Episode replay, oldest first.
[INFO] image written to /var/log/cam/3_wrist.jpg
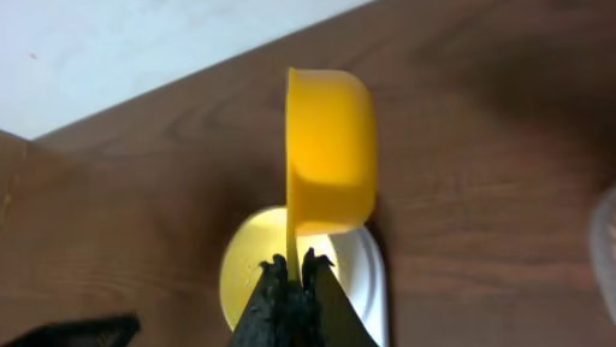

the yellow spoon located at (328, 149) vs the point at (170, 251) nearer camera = yellow spoon located at (328, 149)
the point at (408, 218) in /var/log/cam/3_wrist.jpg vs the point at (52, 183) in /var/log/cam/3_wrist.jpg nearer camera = point at (408, 218) in /var/log/cam/3_wrist.jpg
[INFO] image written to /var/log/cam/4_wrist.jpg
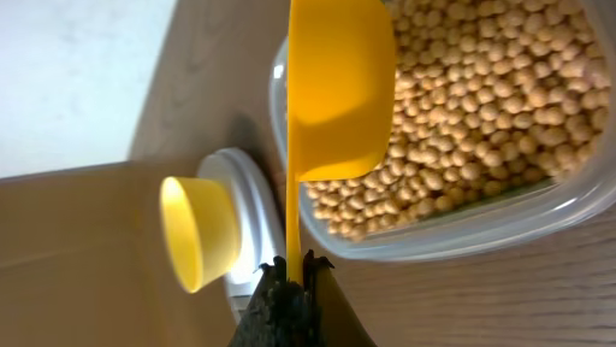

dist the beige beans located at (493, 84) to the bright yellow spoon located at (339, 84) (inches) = 2.8
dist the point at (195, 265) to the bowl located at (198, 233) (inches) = 3.9
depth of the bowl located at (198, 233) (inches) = 13.6
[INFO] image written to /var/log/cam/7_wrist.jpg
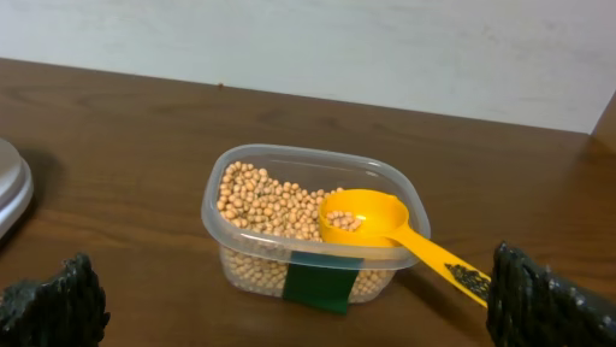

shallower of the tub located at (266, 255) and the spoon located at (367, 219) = tub
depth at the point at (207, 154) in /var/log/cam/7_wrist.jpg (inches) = 17.0
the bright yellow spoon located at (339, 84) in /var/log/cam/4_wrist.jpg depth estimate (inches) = 4.3
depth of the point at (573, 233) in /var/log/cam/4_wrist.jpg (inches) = 6.8
